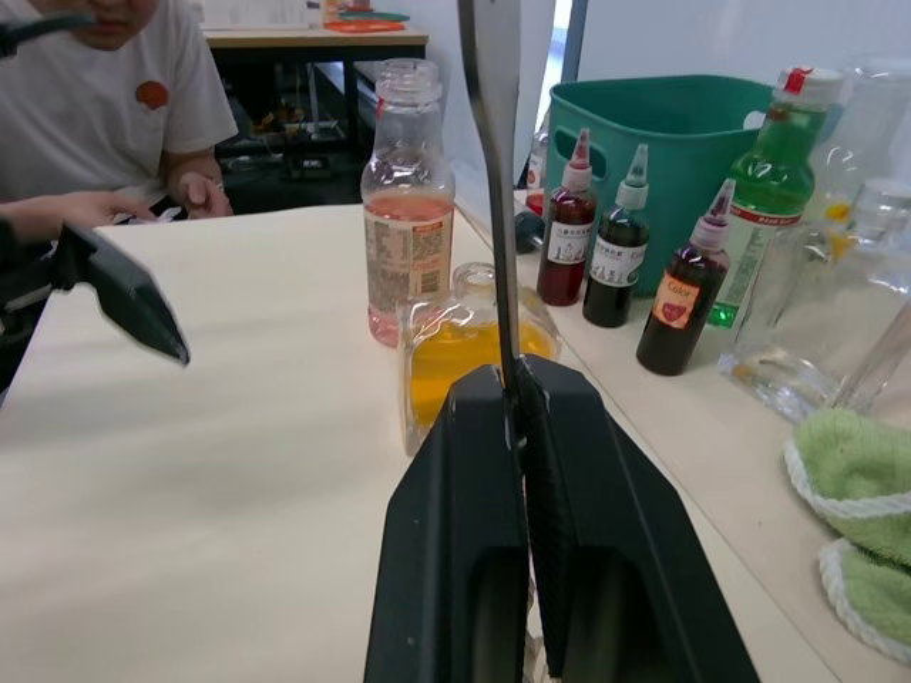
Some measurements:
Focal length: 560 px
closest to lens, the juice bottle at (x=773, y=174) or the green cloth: The green cloth
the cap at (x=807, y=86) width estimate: 1in
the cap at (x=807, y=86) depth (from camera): 15in
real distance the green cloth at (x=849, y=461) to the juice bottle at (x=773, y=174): 8in
